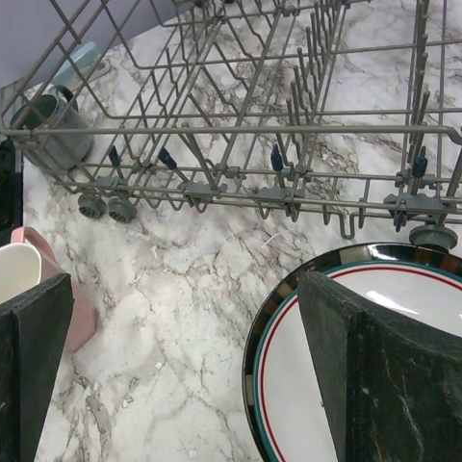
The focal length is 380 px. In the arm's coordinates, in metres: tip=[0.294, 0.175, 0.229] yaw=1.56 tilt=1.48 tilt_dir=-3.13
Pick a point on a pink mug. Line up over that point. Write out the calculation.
Pink mug: pixel (20, 265)
Spot straight below the gripper: (255, 379)
Gap right in the image: about -0.207 m
Gap up in the image: about 0.111 m
Image right, in the arm's axes = (cos(yaw), sin(yaw)) = (cos(1.56), sin(1.56)) = (0.011, 1.000)
Image up, in the arm's axes = (-sin(yaw), cos(yaw)) = (-1.000, 0.011)
Move = gap right * image right + gap up * image up = -0.207 * (0.011, 1.000) + 0.111 * (-1.000, 0.011) = (-0.113, -0.206) m
Goal = tip + move = (0.294, 0.175) + (-0.113, -0.206) = (0.181, -0.031) m
Length of the move = sqrt((-0.113)^2 + (-0.206)^2) = 0.235 m
Already lined up (within 0.02 m)? 0.235 >= 0.02, so no
